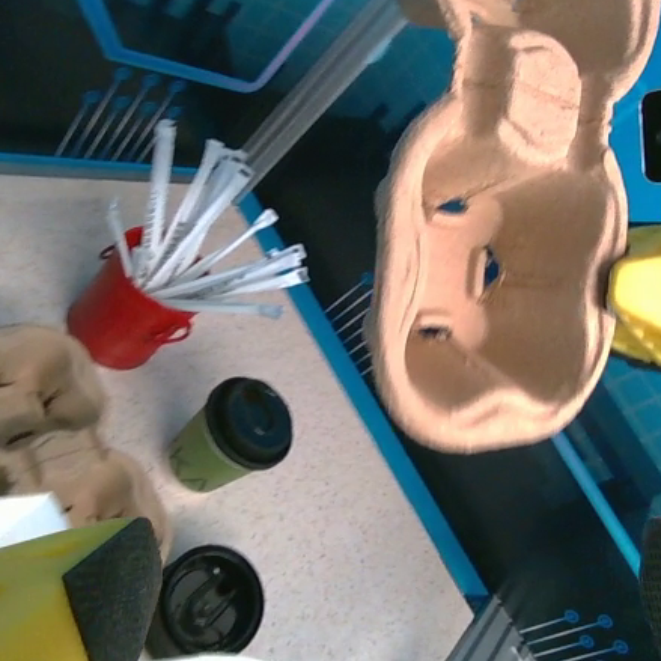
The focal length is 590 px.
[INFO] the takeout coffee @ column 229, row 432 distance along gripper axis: 33.4 centimetres
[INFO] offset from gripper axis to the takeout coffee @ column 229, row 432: left: 14.4 centimetres / down: 22.6 centimetres
